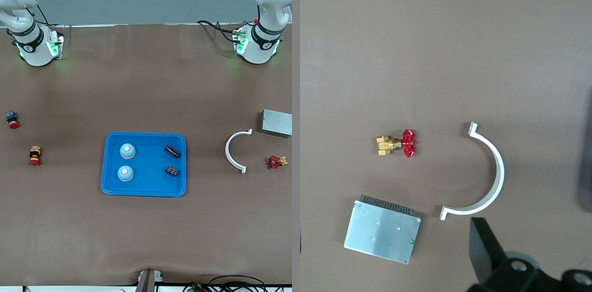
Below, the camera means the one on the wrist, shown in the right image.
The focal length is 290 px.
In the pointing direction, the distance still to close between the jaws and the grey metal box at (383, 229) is 37.0 cm.
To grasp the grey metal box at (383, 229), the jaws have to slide left.
